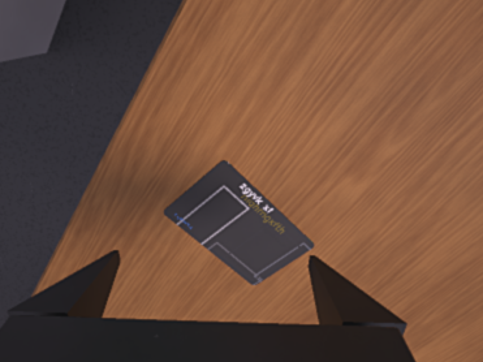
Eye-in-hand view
What is the depth gap between the gripper fingertips and pixel (281, 245), along the approach direction only, in mm? Digits only. 40
In the end effector's frame, what displacement reaches pixel (444, 120), in mm? right 120, up 59, forward 42
Please report the distance between the fingertips and the card. (Unit: mm) Digits only. 43
What lateral offset separates pixel (281, 245) from the gripper's fingertips, in mm? right 41
